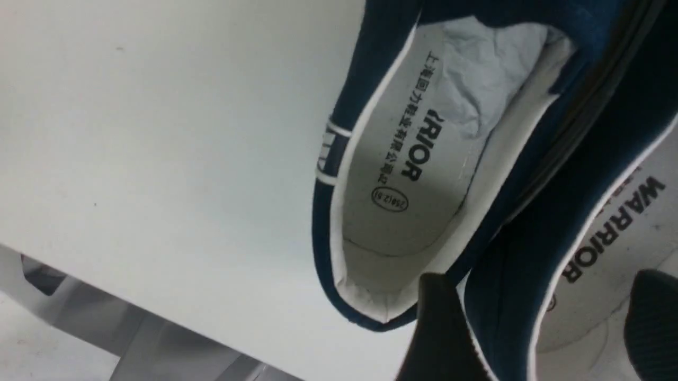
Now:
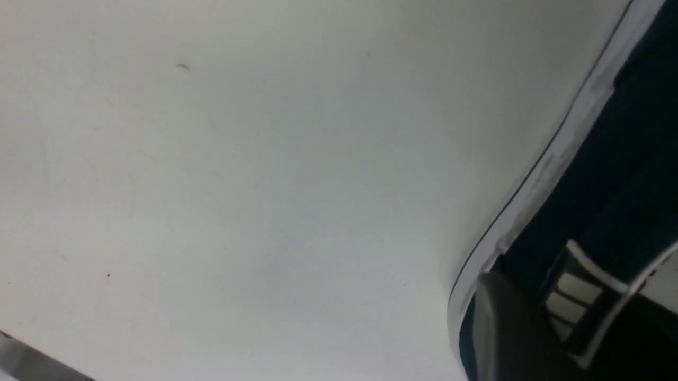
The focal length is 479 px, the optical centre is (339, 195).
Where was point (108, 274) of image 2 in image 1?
[102, 205]
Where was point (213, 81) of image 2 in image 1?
[148, 59]
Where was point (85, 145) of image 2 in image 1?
[74, 113]
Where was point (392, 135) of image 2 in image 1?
[271, 83]
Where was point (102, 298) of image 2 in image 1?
[101, 223]
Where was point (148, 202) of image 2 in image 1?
[120, 149]
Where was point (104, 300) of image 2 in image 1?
[103, 225]
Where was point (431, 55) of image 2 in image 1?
[285, 24]
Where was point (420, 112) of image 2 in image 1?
[286, 65]
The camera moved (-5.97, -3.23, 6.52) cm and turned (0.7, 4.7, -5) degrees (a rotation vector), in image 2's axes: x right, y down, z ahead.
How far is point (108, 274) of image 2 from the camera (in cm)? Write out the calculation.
Same point in image 1: (102, 205)
Lens distortion: small
Corrected for the turn = (102, 205) rotated by (-0.7, -4.7, 5) degrees = (51, 188)
Parallax in y = 188 - 274 = -86 px
Pixels from centre = 188 - 195 = -7 px
Depth = (focal length × move down - pixels from centre × move ahead) / parallax = (479 × (-3.23) - (-7) × 6.52) / (-86) = (-1547.17 - (-45.64)) / (-86) = -1501.53 / (-86) = 17.5 cm
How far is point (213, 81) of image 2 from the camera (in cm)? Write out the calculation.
Same point in image 1: (148, 59)
Lens distortion: small
Corrected for the turn = (148, 59) rotated by (-0.7, -4.7, 5) degrees = (115, 42)
Parallax in x = 115 - 213 = -98 px
Pixels from centre = 115 - 339 = -224 px
Depth = (focal length × move right - pixels from centre × move ahead) / parallax = (479 × (-5.97) - (-224) × 6.52) / (-98) = (-2859.63 - (-1460.48)) / (-98) = -1399.15 / (-98) = 14.3 cm
